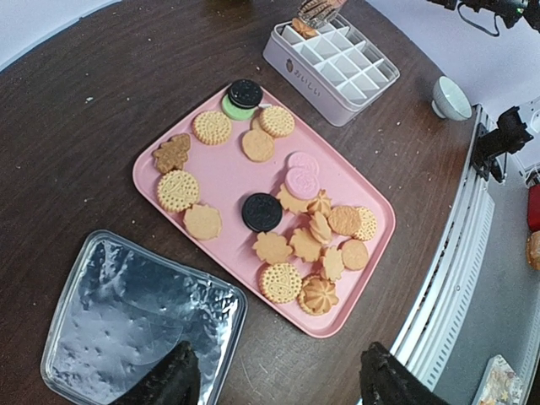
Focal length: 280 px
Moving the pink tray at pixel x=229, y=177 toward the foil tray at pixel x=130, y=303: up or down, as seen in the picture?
down
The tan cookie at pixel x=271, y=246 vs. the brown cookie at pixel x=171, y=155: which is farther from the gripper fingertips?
the brown cookie
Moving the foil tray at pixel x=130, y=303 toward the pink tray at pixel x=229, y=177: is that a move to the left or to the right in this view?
right
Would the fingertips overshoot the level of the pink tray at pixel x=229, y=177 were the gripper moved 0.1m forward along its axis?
no
